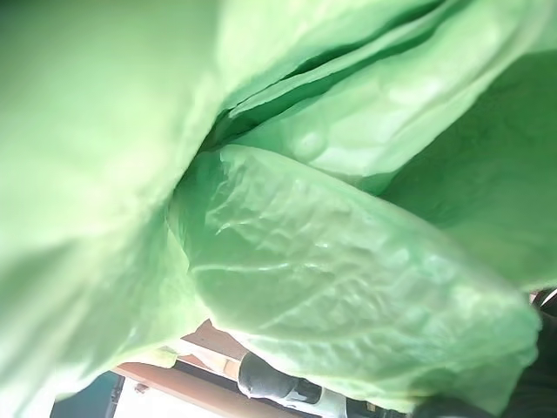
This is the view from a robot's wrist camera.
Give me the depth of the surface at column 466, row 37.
62 mm.
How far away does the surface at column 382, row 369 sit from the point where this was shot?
71 mm.
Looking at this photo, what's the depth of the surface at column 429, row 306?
65 mm.
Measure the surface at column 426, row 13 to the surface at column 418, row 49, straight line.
7 mm.
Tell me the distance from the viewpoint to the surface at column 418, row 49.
63 mm.
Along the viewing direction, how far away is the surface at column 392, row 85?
66 mm.
